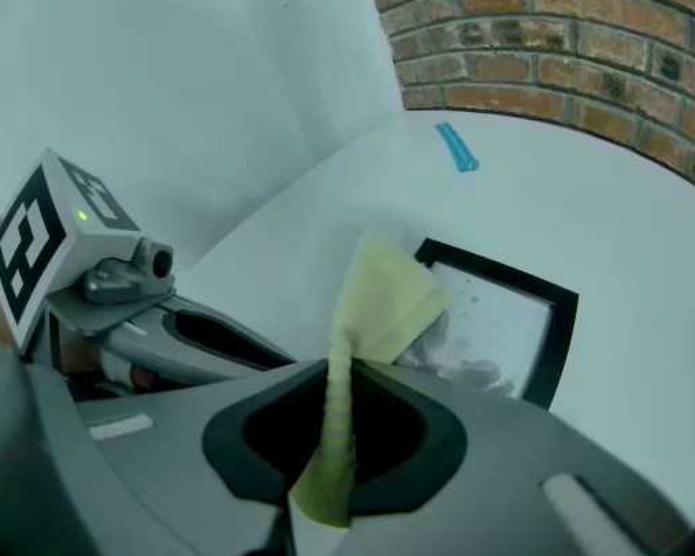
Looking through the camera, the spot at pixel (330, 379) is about 0.099 m away.
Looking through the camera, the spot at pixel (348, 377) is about 0.099 m away.
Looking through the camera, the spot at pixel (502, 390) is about 0.087 m away.
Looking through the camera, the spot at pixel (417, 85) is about 0.322 m away.
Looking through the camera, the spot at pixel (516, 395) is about 0.082 m away.
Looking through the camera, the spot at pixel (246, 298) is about 0.201 m away.
